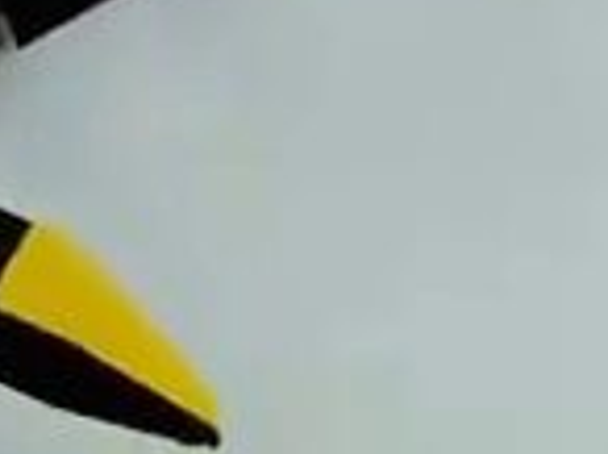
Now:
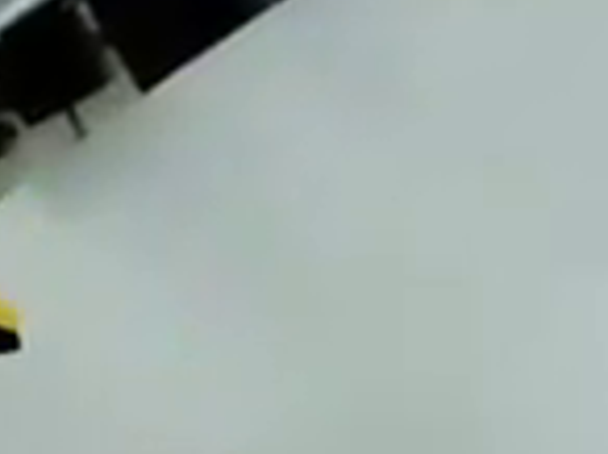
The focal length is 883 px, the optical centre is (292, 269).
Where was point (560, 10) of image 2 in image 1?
[420, 4]
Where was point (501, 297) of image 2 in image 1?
[307, 277]
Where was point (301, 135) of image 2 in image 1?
[147, 107]
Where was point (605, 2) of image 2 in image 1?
[466, 0]
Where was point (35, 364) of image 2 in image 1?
out of view
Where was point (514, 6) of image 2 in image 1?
out of view
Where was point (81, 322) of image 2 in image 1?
out of view
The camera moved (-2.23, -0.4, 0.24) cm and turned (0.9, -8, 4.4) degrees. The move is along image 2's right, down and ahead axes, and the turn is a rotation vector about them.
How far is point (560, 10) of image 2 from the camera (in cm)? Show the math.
Match in image 1: (420, 4)
Lens distortion: too large to triangulate
Estimated depth ≈ 43.6 cm
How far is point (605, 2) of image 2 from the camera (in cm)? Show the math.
Match in image 1: (466, 0)
Lens distortion: too large to triangulate
Estimated depth ≈ 42.2 cm
